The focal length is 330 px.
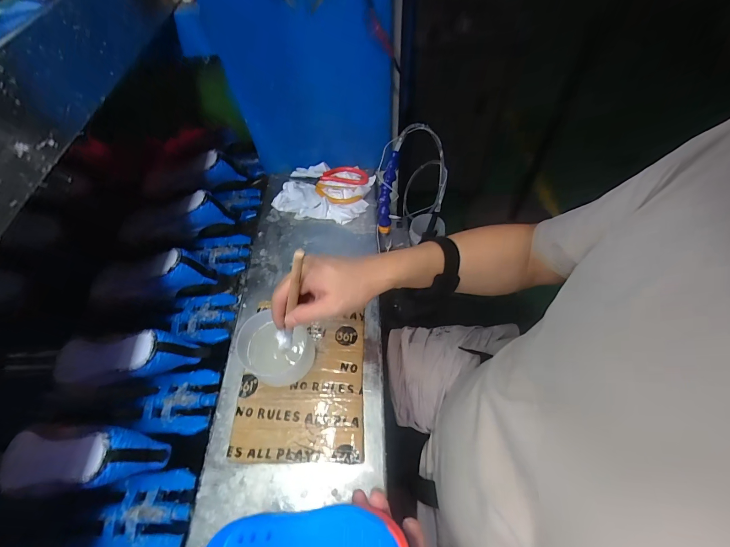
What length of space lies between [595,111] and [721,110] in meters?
0.534

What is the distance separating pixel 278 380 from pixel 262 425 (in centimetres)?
6.2

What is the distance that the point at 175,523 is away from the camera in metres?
0.425

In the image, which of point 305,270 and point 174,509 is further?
point 174,509

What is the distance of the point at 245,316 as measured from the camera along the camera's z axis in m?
0.541

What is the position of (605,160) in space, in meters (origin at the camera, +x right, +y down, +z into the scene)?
(1.084, -0.510, 1.468)

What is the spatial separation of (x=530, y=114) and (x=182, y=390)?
140.6 centimetres

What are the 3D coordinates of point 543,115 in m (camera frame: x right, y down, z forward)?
(0.681, -0.604, 1.244)

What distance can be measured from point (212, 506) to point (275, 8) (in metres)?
0.699

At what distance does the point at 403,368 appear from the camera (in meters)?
0.624

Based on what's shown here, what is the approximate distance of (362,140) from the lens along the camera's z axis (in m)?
0.791

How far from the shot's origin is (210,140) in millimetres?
792

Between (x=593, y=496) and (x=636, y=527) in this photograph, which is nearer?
(x=636, y=527)

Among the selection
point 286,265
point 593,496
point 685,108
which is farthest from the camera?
point 685,108

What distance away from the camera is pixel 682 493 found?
0.195 metres

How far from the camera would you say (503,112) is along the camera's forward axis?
1212 millimetres

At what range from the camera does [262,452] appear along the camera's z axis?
0.423 metres

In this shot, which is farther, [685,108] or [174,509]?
[685,108]

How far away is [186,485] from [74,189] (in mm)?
752

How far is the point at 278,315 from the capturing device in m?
0.372

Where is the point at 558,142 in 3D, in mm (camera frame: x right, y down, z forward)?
(817, -552, 1373)

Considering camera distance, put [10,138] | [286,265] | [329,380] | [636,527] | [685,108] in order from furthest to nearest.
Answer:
[685,108] → [286,265] → [329,380] → [10,138] → [636,527]

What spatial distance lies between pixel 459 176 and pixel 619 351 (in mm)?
1397
